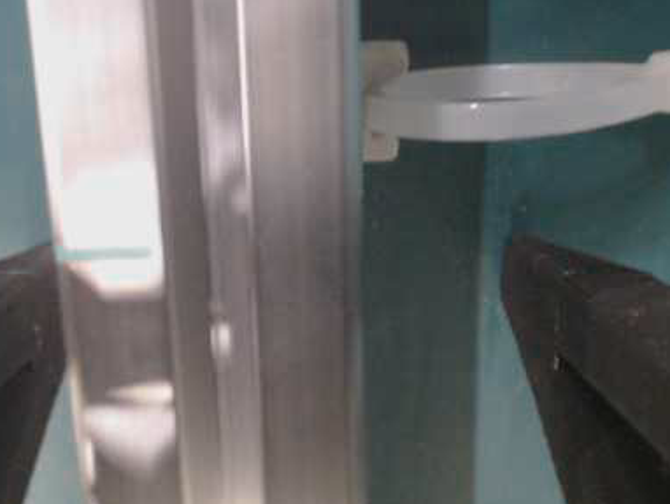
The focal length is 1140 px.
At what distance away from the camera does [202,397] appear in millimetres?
119

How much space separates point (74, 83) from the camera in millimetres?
106

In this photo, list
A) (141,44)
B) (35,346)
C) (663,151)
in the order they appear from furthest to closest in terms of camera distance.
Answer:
(663,151)
(35,346)
(141,44)

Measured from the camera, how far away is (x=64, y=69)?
10.6cm

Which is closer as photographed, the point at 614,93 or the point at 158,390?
the point at 158,390

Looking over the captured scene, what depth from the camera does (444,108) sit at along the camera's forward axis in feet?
0.47

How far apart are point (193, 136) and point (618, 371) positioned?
48mm

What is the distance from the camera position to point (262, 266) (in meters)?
0.12

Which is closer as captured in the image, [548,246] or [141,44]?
[141,44]

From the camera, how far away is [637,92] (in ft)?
0.49

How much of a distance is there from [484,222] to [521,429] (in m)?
0.04

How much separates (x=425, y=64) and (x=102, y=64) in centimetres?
6.4

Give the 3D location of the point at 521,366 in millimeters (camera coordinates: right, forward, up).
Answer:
(29, 180, -18)

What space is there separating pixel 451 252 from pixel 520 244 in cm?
2.2

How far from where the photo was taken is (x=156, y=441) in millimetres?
119

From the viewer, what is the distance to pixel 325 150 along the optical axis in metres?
0.11

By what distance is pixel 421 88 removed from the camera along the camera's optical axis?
0.15 meters

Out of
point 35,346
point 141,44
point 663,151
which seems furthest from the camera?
point 663,151

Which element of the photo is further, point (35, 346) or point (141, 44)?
point (35, 346)

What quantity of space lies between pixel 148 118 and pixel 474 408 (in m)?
0.09

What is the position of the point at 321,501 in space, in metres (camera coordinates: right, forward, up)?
(-0.001, 0.123, -0.027)

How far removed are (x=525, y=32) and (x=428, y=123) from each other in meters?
0.02

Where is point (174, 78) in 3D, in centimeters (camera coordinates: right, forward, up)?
(-1.5, 10.8, 1.7)
